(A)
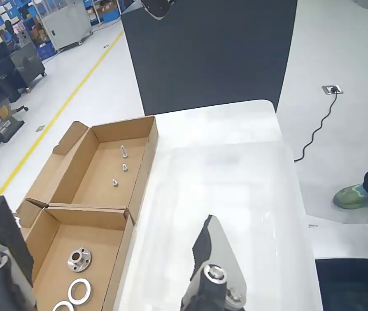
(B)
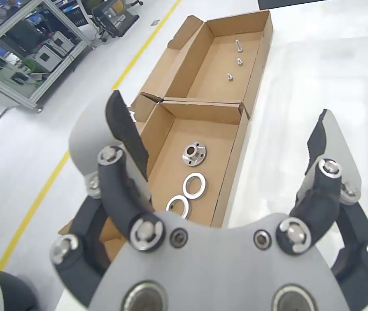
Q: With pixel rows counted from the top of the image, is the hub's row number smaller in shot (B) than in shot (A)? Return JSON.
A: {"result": "yes"}
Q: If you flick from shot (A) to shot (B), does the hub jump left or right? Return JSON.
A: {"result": "right"}
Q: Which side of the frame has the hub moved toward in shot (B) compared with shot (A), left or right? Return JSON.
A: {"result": "right"}
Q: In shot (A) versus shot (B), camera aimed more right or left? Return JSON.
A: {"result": "right"}
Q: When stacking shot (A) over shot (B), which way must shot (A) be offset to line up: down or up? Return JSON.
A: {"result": "up"}
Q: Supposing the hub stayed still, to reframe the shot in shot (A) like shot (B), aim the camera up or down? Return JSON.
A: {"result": "down"}
